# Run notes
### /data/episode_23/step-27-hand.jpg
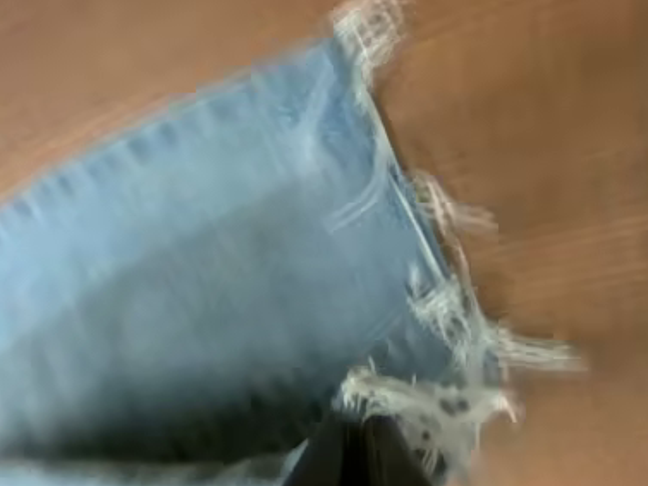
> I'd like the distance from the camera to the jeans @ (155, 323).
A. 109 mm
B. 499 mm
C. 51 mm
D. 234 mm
D. 234 mm
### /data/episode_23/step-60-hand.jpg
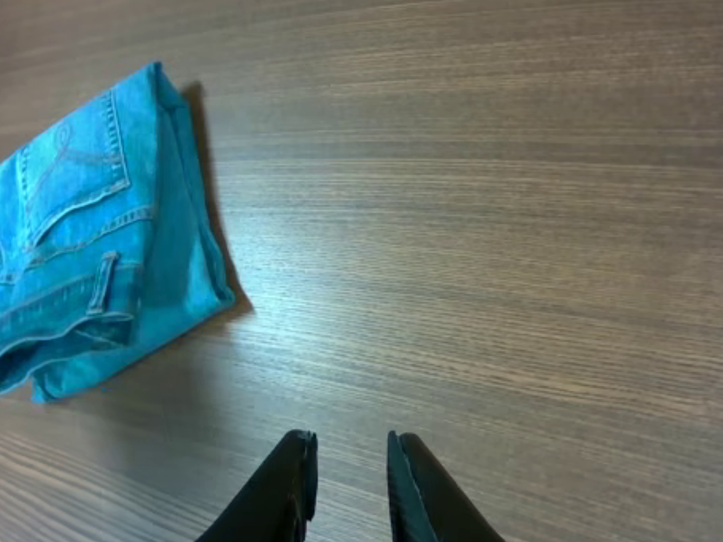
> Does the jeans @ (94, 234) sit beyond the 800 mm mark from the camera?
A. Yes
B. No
B. No
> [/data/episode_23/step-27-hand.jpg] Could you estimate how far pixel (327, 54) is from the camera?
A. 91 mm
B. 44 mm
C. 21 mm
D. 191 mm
D. 191 mm
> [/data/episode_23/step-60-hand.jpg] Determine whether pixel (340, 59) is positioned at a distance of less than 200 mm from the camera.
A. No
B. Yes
A. No
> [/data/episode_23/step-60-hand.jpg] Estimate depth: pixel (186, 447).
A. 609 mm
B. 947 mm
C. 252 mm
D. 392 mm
D. 392 mm
